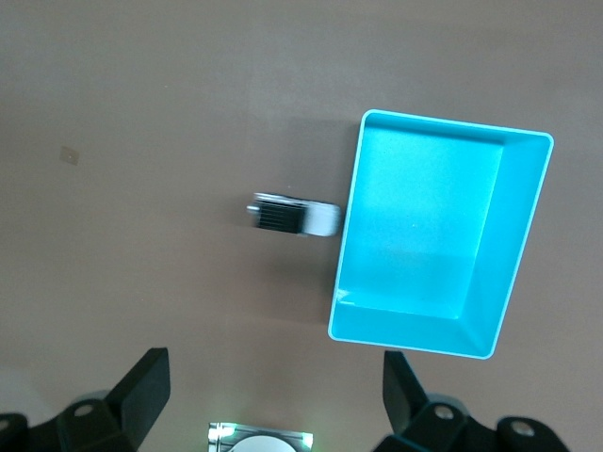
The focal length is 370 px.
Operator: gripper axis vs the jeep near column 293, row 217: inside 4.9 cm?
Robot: Yes
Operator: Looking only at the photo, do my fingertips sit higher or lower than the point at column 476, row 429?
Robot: Higher
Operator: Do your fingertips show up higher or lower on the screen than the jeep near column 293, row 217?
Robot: Lower
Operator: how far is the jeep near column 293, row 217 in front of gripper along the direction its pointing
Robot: 37.7 cm
